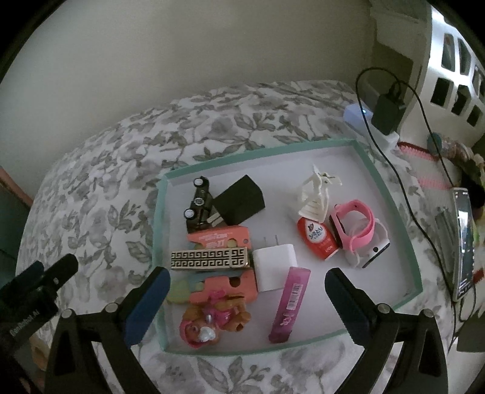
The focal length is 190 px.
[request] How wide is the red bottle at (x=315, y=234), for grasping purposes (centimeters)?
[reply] 2.8 centimeters.
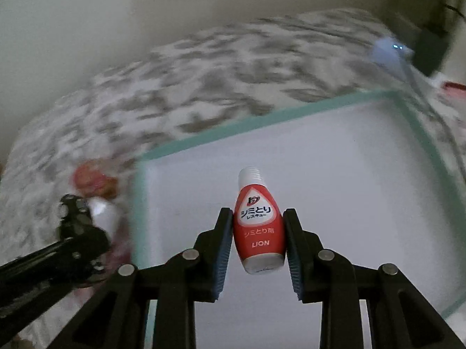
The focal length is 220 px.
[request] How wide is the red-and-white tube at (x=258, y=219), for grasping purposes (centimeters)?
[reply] 2.5 centimeters.
